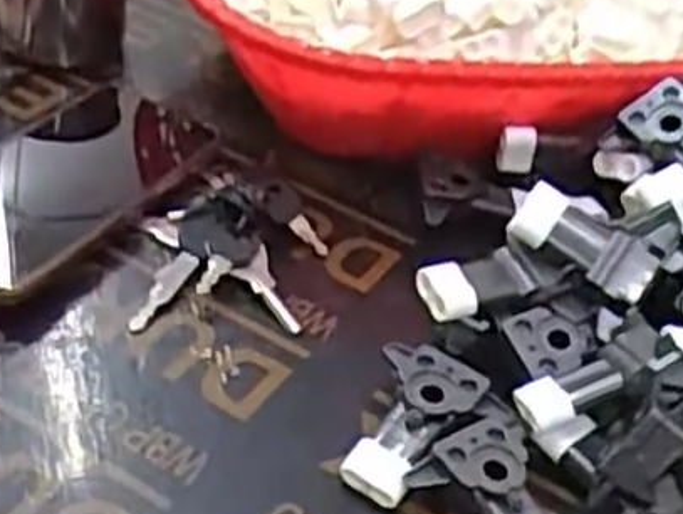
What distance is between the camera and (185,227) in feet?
1.739

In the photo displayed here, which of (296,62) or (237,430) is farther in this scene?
(296,62)

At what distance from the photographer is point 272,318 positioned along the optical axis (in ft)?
1.669

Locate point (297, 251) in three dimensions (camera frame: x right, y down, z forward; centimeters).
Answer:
(-2.0, -0.3, 53.8)

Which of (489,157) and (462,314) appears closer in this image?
(462,314)

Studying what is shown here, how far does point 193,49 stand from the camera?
0.646m

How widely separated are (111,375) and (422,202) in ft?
0.570

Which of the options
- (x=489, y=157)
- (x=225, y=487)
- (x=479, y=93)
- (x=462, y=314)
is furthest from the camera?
(x=489, y=157)

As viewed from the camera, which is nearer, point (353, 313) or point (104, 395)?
point (104, 395)

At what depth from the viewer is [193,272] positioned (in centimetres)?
51.1

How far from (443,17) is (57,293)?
225mm

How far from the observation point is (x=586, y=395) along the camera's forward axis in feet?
1.487

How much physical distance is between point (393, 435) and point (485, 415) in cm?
3.8

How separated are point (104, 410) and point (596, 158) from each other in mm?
263

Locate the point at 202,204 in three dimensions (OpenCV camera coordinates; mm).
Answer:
(-64, -24, 530)

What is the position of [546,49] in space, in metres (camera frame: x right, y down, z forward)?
(0.103, -0.104, 0.579)

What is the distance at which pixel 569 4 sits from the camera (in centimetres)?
58.7

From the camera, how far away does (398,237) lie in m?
0.572

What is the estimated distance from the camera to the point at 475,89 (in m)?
0.539

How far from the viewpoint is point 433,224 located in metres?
0.558

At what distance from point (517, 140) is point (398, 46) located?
0.077m

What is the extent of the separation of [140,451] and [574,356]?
0.595 feet

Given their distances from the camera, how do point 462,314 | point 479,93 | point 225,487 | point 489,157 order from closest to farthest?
point 225,487
point 462,314
point 479,93
point 489,157
